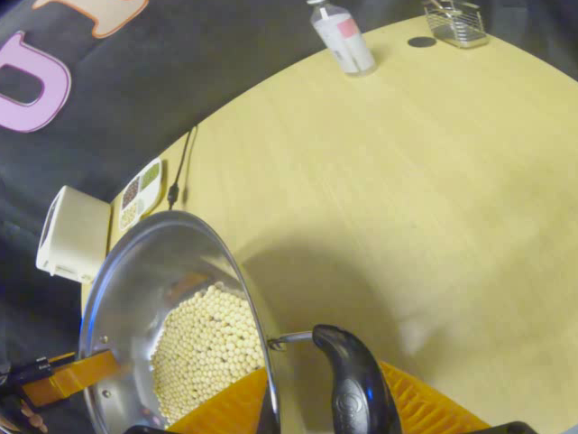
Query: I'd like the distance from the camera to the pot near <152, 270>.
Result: Estimated at 24.7 cm.
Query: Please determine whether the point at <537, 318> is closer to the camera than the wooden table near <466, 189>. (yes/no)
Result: yes
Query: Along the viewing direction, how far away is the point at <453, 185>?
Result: Approximately 27.5 cm.
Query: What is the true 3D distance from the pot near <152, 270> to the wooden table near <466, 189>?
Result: It's about 32.8 cm.
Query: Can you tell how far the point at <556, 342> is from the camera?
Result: The camera is 14.8 cm from the point at <556, 342>.
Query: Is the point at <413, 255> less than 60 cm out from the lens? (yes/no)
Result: yes
